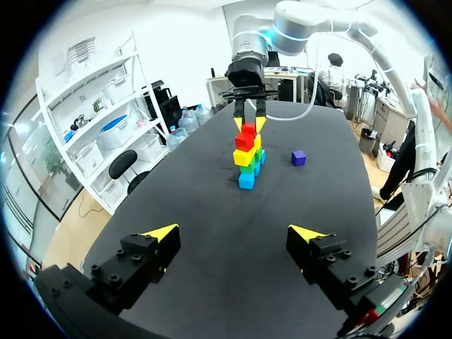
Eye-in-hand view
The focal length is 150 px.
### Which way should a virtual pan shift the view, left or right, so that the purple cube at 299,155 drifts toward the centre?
right

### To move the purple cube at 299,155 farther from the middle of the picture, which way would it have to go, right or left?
right

